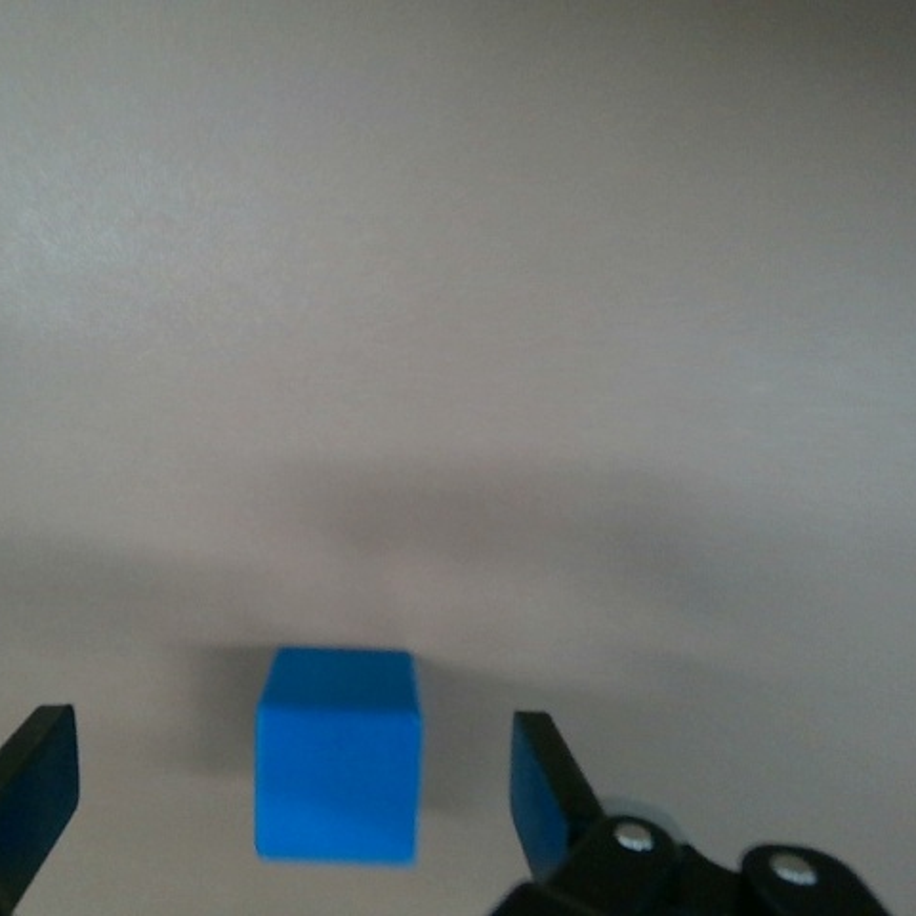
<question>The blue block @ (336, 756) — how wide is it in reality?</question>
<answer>50 mm</answer>
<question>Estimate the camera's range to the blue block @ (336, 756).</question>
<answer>It's about 220 mm away.</answer>
